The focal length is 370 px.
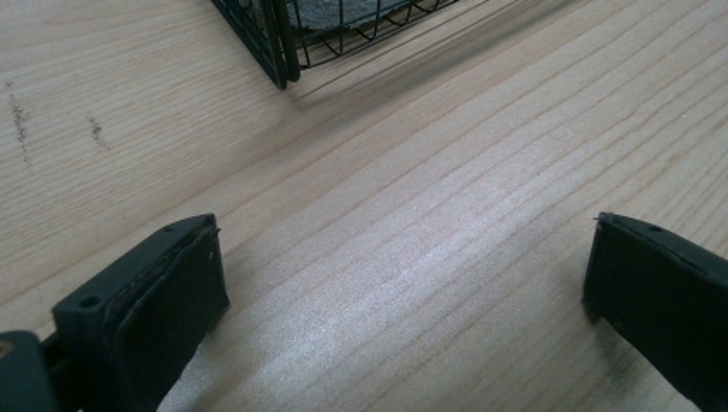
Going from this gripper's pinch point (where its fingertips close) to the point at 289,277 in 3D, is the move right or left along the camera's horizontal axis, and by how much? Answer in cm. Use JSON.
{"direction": "left", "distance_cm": 3.0}

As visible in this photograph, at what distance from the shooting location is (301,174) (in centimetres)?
11.6

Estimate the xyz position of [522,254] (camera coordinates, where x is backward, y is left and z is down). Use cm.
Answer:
(-10.3, -4.4, 1.3)

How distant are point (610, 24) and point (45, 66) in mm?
216

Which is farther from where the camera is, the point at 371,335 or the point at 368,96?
the point at 368,96

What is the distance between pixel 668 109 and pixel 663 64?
0.070ft

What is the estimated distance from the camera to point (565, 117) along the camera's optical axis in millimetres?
124

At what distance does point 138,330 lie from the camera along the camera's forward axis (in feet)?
0.188

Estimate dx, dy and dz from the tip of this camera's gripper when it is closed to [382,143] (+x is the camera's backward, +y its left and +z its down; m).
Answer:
(-0.007, 0.004, -0.028)

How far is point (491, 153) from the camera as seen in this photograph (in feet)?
0.388

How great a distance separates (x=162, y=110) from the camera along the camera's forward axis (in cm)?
12.8

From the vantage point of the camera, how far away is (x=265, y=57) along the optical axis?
4.96 inches

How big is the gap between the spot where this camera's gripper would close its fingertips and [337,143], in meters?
0.034

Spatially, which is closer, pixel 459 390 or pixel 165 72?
pixel 459 390

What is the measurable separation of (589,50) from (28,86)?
20.6 cm

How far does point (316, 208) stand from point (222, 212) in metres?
0.028

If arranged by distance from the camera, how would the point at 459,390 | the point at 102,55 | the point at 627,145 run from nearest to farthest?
the point at 459,390
the point at 627,145
the point at 102,55

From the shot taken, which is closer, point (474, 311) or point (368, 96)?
point (474, 311)

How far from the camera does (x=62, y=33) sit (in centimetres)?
14.6

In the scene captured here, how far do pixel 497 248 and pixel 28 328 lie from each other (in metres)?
0.125

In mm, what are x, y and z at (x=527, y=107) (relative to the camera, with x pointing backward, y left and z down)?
(-127, -56, -34)

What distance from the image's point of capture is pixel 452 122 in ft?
0.407

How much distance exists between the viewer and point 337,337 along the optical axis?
9.4cm

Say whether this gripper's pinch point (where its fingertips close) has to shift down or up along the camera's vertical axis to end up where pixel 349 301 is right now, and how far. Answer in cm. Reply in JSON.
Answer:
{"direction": "down", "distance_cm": 1.8}

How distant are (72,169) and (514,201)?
138 mm

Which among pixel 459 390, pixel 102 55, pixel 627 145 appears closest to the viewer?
pixel 459 390

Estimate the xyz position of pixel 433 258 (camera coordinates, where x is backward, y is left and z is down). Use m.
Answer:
(-0.103, -0.019, 0.014)
